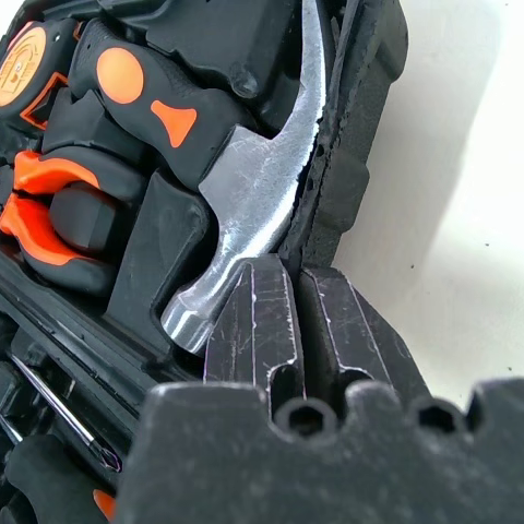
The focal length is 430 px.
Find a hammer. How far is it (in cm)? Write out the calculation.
Location: (253, 185)
Edge pixels: (169, 335), (324, 61)
Size in pixels = √((324 - 169)² + (335 - 61)²) = 315 px
Real size ≈ 7.7 cm
Depth = focal length × real size / size in pixels = 430 × 7.7 / 315 = 10.5 cm
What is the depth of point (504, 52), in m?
0.12
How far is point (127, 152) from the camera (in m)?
0.14
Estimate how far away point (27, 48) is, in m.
0.18
